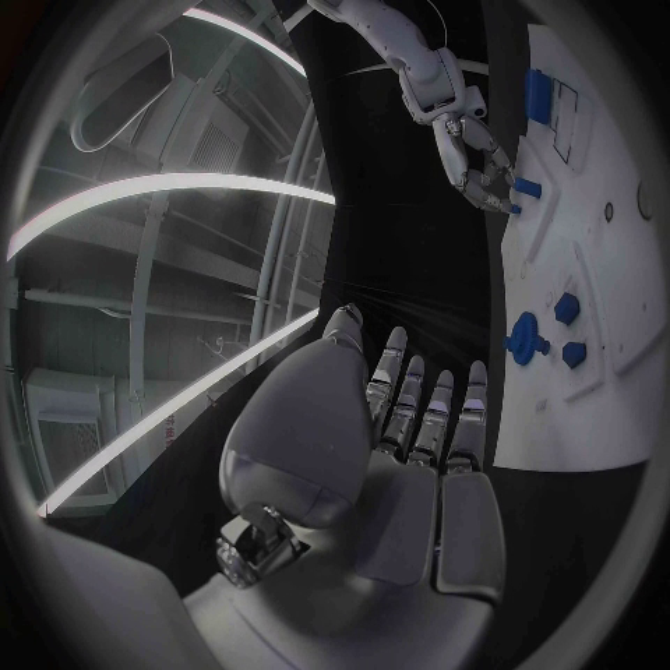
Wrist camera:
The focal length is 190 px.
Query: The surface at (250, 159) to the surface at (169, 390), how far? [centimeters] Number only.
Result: 275.7
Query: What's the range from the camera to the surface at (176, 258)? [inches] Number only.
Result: 58.3
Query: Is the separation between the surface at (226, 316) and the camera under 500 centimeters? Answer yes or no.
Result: Yes
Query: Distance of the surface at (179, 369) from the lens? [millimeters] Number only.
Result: 2023
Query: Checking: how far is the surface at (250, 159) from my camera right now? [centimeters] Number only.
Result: 202.6
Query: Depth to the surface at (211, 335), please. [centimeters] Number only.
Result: 228.4
